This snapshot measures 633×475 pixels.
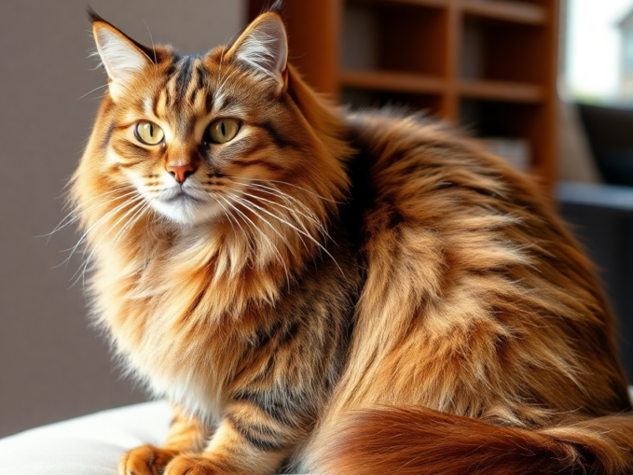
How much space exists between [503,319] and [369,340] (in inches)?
6.6

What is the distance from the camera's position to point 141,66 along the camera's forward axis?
3.59 feet

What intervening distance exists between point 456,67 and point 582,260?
5.87ft

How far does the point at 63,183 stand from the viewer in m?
1.81

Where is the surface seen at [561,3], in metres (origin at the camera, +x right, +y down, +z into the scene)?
(1.00, -0.96, 3.34)

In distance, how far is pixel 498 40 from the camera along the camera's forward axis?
3.36m

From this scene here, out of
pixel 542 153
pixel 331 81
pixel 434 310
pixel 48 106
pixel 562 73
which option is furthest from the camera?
pixel 562 73

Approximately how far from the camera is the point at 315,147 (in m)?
1.07

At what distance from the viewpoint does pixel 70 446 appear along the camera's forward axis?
1.17m

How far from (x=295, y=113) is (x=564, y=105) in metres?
2.43

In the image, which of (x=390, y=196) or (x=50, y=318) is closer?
(x=390, y=196)

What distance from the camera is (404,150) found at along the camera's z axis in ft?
3.89

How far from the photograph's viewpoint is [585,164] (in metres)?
3.11

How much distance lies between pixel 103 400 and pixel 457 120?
170cm

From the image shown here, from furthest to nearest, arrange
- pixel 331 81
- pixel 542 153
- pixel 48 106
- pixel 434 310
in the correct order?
pixel 542 153 → pixel 331 81 → pixel 48 106 → pixel 434 310

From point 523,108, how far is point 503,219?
2234 millimetres

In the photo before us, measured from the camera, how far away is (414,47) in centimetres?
294

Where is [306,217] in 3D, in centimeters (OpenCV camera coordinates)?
(-1, -3, 105)

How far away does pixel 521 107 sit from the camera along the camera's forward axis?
10.5 feet

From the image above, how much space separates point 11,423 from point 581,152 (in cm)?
227

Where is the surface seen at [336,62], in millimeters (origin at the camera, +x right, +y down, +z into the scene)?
(56, -498, 2348)
